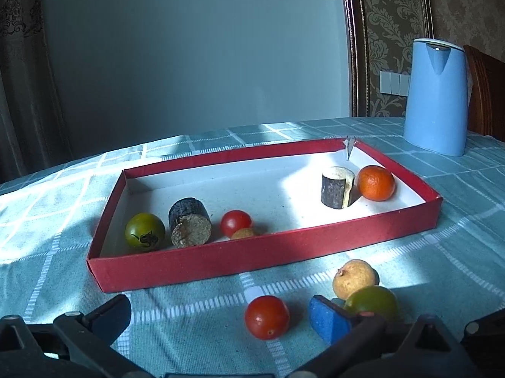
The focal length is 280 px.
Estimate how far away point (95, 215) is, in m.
0.31
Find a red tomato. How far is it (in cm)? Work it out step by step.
Position in the image: (267, 317)
Opposite edges: (244, 318), (290, 318)
Size in the image = 290 − 244 = 46 px
True size ≈ 2.6 cm
Depth = focal length × true size ÷ size in the image = 280 × 2.6 ÷ 46 = 15.8 cm
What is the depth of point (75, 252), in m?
0.25
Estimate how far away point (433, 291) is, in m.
0.16
